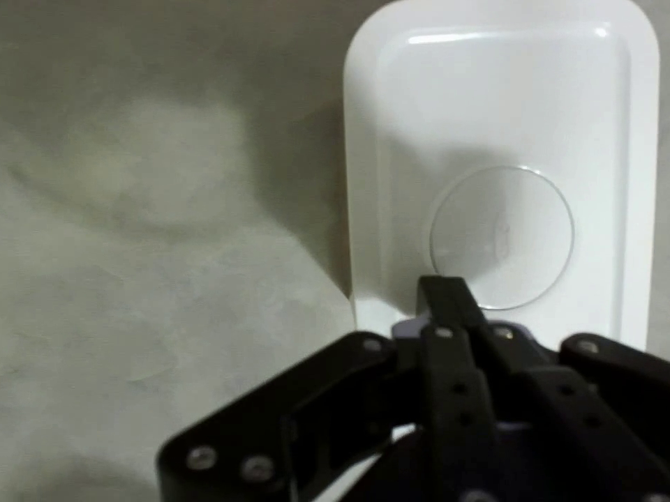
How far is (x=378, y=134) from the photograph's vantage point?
0.179 metres

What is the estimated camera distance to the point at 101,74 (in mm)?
315

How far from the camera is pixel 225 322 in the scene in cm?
34.7

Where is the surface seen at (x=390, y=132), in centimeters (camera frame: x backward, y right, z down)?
(-18.0, 2.0, -4.2)

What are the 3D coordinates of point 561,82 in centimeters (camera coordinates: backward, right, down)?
(-17.5, 7.8, -5.8)

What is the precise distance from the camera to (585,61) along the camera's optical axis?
17.2cm

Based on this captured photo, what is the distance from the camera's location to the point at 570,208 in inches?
7.28

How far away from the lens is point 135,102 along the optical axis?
0.318m

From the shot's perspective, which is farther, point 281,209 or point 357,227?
point 281,209

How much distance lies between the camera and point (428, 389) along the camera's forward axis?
0.097 metres

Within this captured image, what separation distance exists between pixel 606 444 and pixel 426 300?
7.4 cm

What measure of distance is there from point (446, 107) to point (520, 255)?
0.061 meters

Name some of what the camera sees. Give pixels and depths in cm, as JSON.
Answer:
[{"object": "lid", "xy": [500, 97], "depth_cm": 17.7}, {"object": "button", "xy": [518, 240], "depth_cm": 18.7}]

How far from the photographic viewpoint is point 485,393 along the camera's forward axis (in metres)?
0.095

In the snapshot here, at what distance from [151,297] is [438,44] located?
251 mm

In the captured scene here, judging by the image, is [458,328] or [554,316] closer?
[458,328]

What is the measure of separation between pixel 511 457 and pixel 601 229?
128 mm
